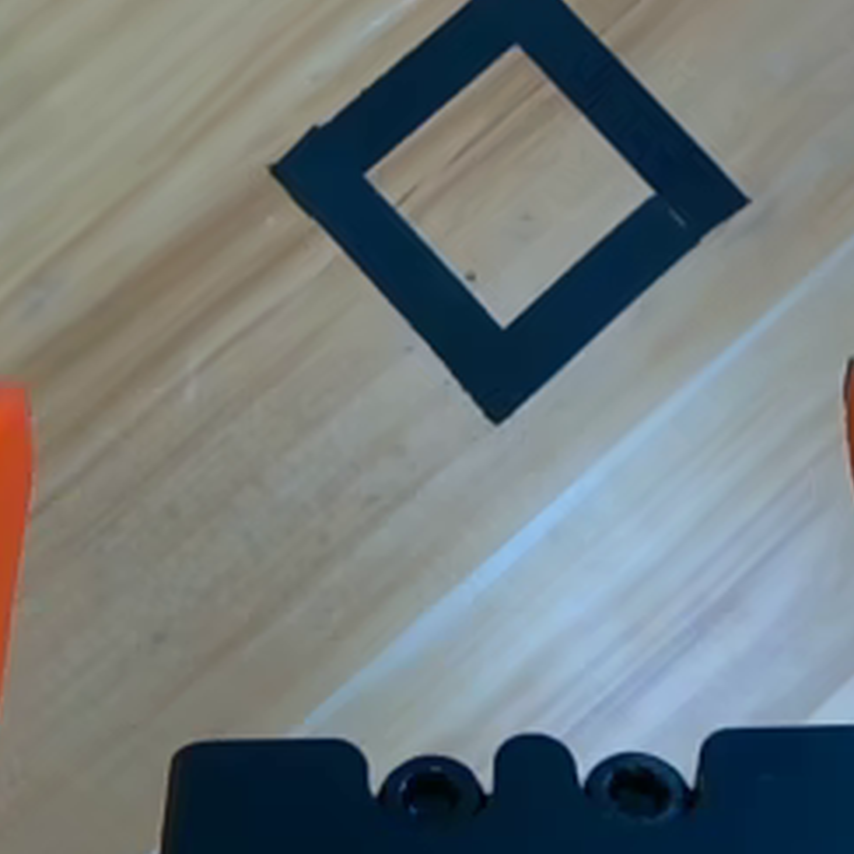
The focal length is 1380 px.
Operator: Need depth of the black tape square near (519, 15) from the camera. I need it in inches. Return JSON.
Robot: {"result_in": 16.6}
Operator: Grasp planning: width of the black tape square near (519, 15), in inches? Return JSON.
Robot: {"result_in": 3.9}
